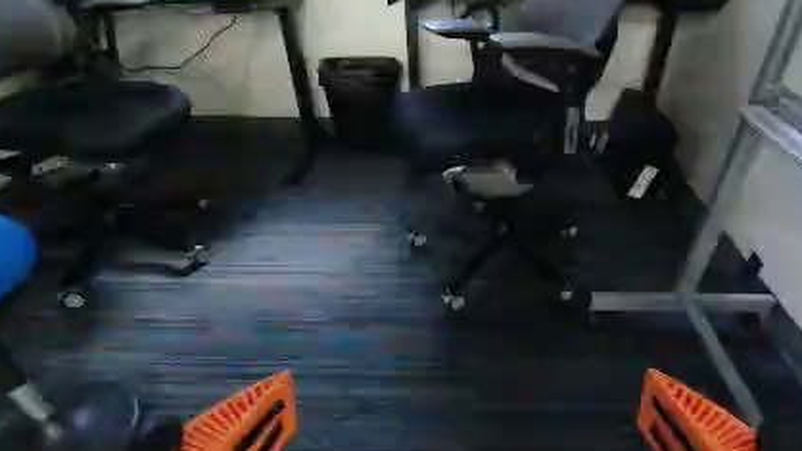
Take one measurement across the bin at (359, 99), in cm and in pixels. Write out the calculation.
True span ≈ 41.2 cm
Opposite edges: (359, 56), (359, 146)
Span in the image = 146 - 56 = 90 px
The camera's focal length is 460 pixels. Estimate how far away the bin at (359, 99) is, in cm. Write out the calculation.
Depth = focal length * true span / span in the image = 460 * 41.2 / 90 = 210.6 cm
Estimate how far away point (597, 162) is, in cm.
225.2
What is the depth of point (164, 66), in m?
2.286
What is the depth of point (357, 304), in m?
1.450
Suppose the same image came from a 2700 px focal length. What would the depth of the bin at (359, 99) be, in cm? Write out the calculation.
Depth = focal length * true span / span in the image = 2700 * 41.2 / 90 = 1236.0 cm
